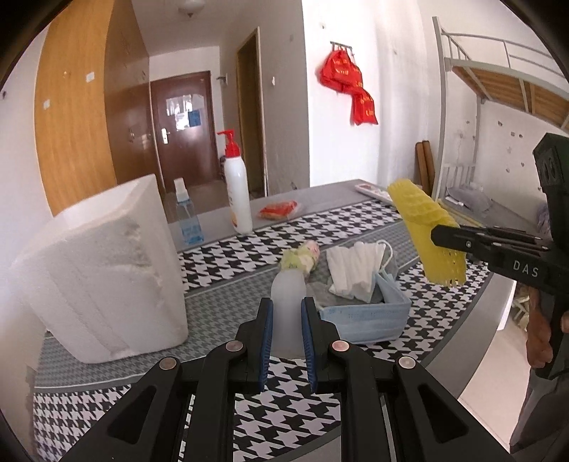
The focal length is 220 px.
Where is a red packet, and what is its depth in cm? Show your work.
Pixel: (279, 210)
Edge pixels: (259, 215), (296, 207)
Apparent size = sqrt((296 - 259)^2 + (215 - 207)^2) = 38 px
Physical size: about 8.1 cm
Distance from the camera = focal length * physical size / apparent size = 220 * 8.1 / 38 = 46.9 cm
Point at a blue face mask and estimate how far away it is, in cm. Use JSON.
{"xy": [366, 316], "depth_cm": 19.9}
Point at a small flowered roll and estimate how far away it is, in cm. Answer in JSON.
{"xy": [301, 257], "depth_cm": 28.5}
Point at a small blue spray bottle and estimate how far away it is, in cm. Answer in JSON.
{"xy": [185, 216], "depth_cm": 36.7}
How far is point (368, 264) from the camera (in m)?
0.280
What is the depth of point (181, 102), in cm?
266.1
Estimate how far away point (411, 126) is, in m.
1.655
